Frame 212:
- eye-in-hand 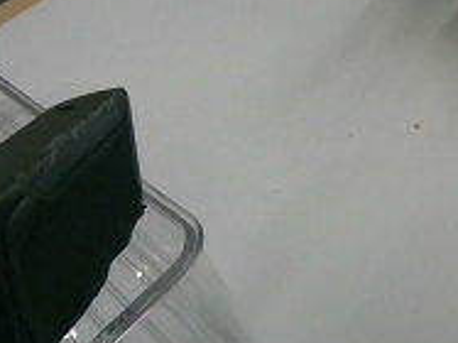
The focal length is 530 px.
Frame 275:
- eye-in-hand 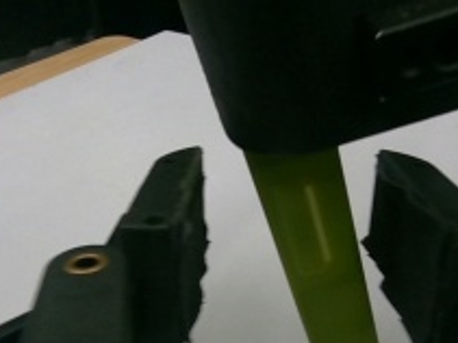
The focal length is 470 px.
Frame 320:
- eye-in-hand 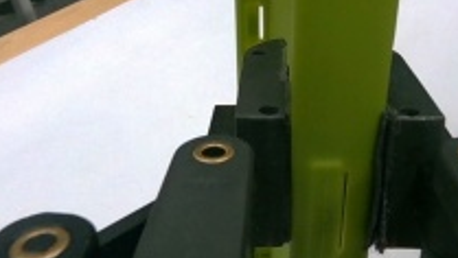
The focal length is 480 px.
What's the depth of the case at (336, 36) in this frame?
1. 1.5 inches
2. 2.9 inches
2
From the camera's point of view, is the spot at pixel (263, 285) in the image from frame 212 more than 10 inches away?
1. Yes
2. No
2
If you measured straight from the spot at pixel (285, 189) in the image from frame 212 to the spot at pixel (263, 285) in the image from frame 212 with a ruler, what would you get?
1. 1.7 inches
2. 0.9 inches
1
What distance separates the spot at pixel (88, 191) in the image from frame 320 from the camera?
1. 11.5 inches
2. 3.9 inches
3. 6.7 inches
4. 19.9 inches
1
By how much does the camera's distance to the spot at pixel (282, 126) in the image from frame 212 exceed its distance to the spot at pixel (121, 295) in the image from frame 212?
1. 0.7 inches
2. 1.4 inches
2
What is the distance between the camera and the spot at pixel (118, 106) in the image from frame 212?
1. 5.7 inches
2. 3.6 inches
2
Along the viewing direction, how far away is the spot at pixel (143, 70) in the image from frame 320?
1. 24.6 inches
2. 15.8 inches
2
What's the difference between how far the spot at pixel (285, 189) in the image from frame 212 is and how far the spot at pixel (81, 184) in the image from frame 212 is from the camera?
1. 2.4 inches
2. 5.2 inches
2
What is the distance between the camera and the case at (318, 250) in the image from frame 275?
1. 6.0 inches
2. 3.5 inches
2
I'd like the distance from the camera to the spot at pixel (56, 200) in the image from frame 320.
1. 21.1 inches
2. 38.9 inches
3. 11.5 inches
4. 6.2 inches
3
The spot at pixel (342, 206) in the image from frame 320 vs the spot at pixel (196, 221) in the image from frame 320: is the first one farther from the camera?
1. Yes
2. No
1
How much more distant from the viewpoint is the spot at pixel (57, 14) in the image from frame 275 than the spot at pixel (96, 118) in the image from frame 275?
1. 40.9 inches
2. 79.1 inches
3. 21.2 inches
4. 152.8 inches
2
